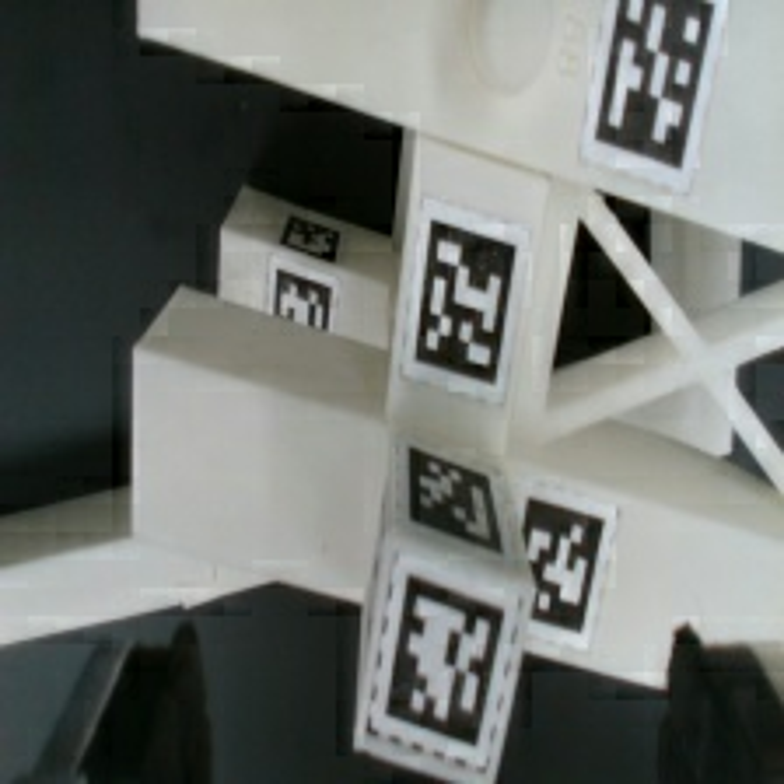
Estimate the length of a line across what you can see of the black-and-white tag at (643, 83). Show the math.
True span ≈ 2.4 cm
Endpoints: (593, 73), (710, 96)
Apparent span = √((710 - 593)² + (96 - 73)²) = 119 px
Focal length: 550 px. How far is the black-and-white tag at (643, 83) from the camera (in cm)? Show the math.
Distance = focal length · true span / apparent span = 550 · 2.4 / 119 = 11.1 cm
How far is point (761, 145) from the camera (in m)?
0.117
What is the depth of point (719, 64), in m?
0.113
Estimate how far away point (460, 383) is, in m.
0.128
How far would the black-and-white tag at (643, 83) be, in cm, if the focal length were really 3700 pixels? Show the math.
Distance = focal length · true span / apparent span = 3700 · 2.4 / 119 = 74.6 cm
